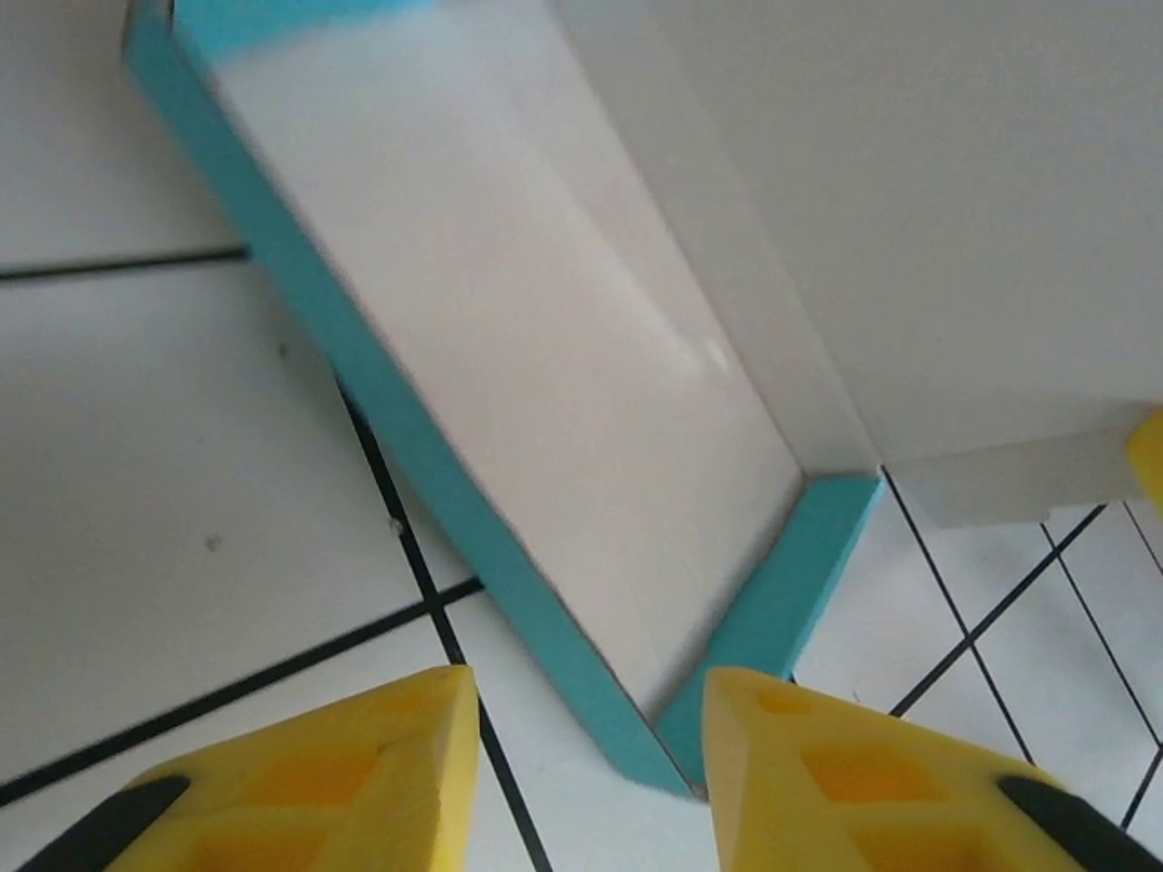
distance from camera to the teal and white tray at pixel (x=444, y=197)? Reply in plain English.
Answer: The depth at the teal and white tray at pixel (x=444, y=197) is 19.2 cm.
